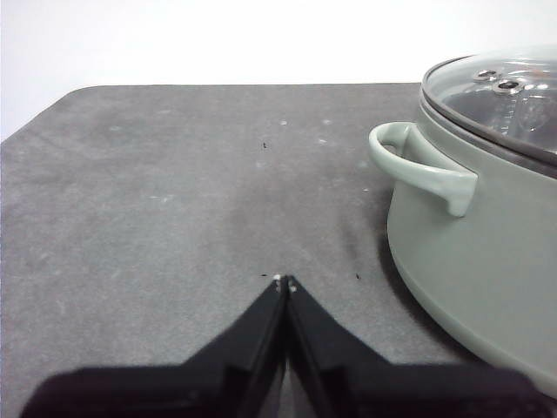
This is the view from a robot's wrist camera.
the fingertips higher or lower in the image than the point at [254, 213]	Lower
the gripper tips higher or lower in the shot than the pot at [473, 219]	Lower
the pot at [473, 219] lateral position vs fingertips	Right 9.5 cm
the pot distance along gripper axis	7.0 cm
